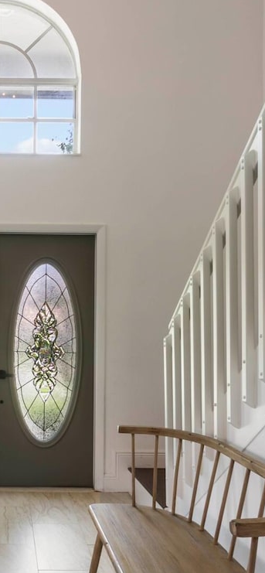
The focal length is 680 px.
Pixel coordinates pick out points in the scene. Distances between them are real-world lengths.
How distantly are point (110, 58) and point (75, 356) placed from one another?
92.5 inches

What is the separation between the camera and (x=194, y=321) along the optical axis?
3.12 metres

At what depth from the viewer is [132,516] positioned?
292 cm

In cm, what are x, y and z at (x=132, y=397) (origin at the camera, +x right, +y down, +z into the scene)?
(0, 86, 524)

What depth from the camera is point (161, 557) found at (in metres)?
2.42

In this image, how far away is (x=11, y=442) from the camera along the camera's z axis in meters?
5.26

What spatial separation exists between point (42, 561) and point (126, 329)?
2.07m

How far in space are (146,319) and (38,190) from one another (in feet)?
4.30

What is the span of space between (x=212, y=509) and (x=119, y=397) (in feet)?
7.44

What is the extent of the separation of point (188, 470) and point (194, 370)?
55 centimetres

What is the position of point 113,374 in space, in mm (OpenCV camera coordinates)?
(-144, 683, 5234)

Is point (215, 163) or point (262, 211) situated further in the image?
point (215, 163)

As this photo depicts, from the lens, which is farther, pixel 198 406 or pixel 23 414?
pixel 23 414

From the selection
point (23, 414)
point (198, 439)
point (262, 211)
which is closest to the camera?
point (262, 211)

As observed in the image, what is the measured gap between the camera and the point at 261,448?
252cm

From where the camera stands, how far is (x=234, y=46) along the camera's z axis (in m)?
5.51

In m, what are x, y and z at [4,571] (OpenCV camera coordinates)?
(-0.66, 1.46, 3.41)

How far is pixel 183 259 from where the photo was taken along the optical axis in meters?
5.33

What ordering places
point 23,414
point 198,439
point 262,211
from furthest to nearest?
point 23,414
point 198,439
point 262,211

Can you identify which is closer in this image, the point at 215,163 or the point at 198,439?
the point at 198,439

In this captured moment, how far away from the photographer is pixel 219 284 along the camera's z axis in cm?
284

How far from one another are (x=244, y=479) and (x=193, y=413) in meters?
0.77

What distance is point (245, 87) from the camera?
549cm
